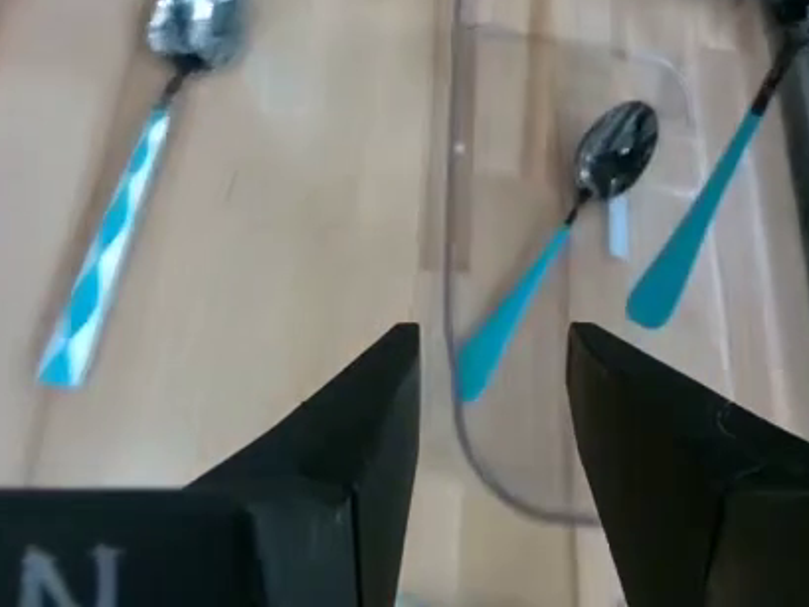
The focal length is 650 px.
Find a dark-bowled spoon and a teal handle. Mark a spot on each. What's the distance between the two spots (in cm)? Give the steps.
Dark-bowled spoon: at (620, 141), depth: about 31.2 cm
Teal handle: at (483, 348), depth: about 28.5 cm
Gap across the image: about 11.8 cm
Depth gap = 31.2 - 28.5 = 2.7 cm
Total distance = sqrt(gap across the image^2 + depth gap^2) = sqrt(11.8^2 + 2.7^2) = 12.1 cm
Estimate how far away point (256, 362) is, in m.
0.26
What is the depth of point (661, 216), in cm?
33.0
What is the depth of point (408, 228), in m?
0.30
